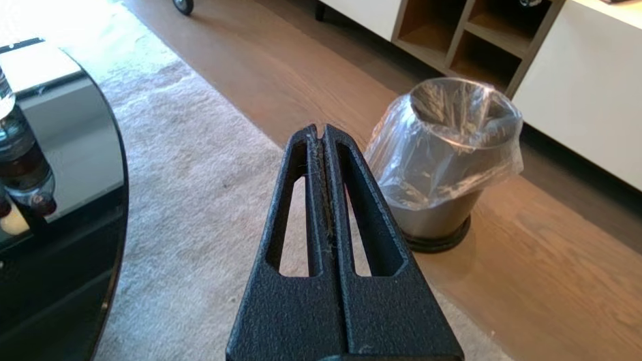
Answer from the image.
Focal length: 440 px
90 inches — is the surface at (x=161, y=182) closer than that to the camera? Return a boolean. True
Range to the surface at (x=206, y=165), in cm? 105.1 centimeters
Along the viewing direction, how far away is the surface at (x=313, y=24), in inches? 60.8 inches
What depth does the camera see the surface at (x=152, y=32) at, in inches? 55.5 inches
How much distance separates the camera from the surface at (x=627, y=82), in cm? 91.6 centimeters
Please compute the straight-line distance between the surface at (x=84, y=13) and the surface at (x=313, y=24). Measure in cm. 79.0 centimeters
